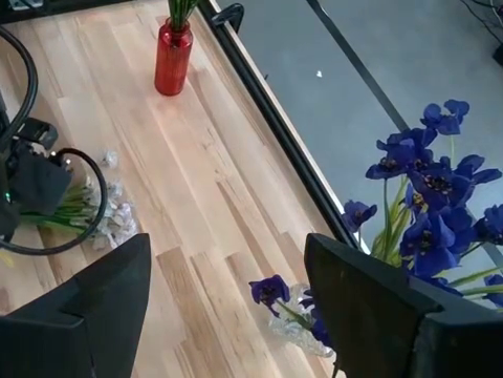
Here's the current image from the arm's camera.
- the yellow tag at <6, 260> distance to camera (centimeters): 44
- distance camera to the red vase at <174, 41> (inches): 19
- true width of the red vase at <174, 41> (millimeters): 50
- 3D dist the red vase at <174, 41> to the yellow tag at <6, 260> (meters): 0.38
